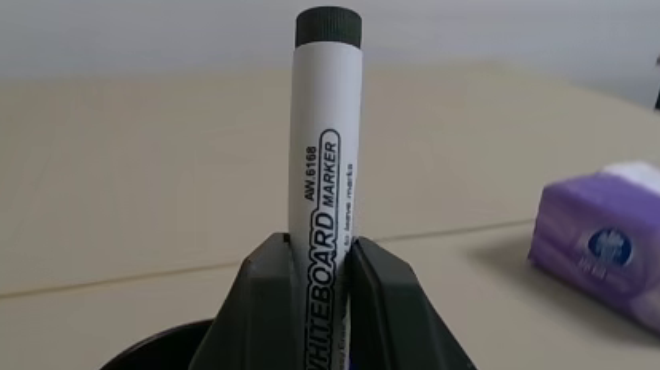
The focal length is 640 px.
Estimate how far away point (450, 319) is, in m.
0.367
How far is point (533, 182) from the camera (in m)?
0.573
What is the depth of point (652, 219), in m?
0.360
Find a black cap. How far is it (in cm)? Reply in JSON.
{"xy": [329, 23], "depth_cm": 11.9}
